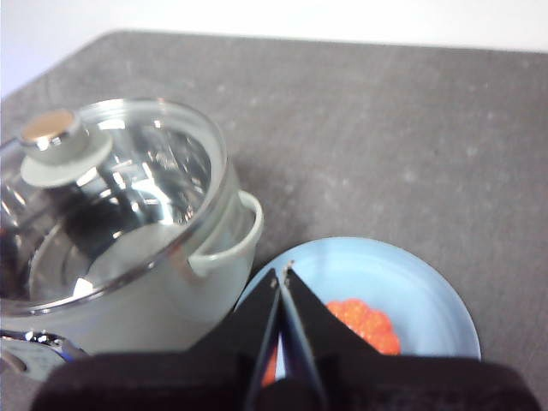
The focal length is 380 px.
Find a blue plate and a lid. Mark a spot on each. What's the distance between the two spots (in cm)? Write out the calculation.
Blue plate: at (373, 271), depth ≈ 37.3 cm
Lid: at (163, 173), depth ≈ 41.1 cm
Gap across the image ≈ 23.6 cm
Depth gap = 41.1 − 37.3 = 3.8 cm
Distance = √(gap across the image² + depth gap²) = √(23.6² + 3.8²) = 23.9 cm
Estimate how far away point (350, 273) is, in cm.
37.8
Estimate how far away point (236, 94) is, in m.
0.654
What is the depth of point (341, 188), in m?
0.466
